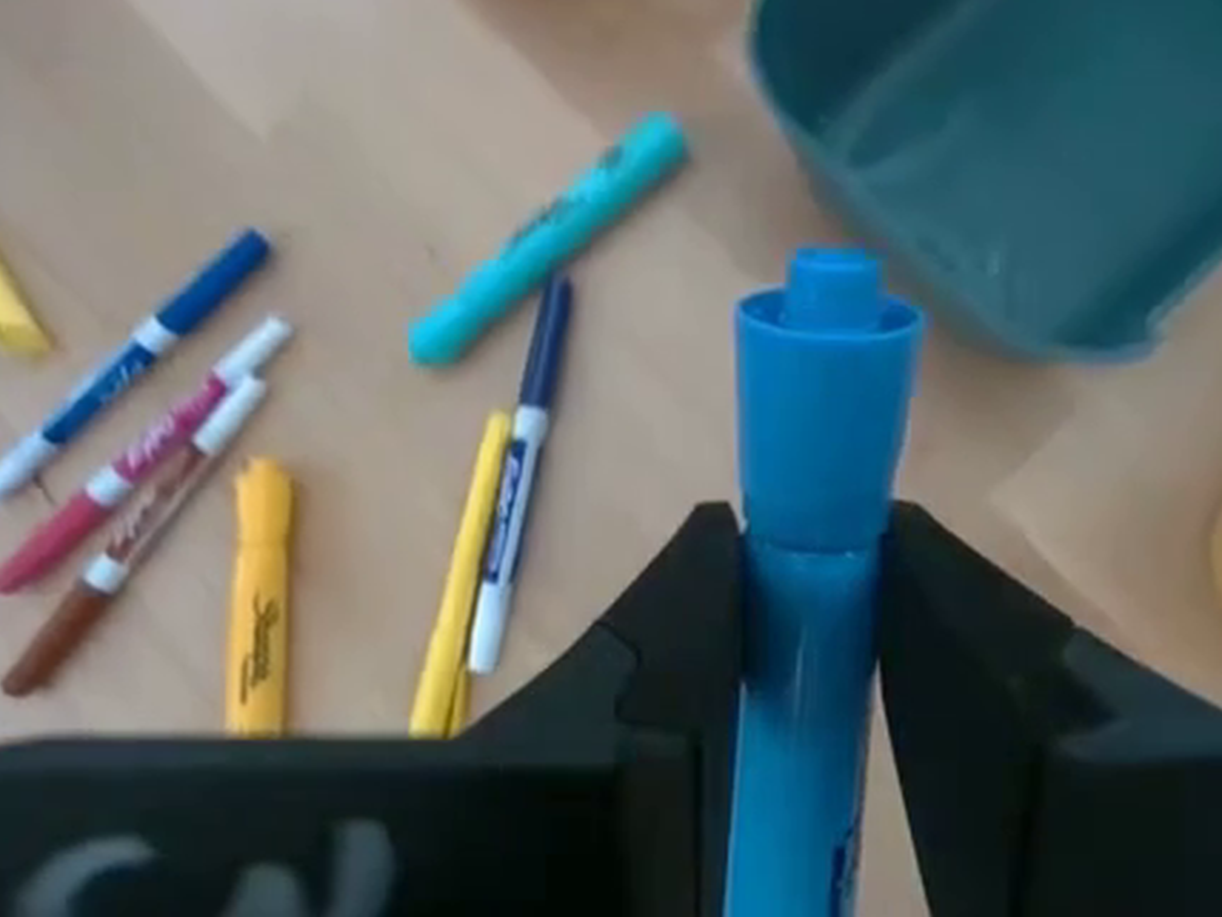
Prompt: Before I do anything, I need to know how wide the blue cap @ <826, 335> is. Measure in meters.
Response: 0.018 m.

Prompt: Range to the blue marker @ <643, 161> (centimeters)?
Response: 31.7 cm.

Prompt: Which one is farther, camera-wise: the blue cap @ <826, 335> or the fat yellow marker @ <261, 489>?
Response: The fat yellow marker.

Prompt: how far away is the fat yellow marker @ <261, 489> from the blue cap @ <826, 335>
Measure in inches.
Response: 11.1 in.

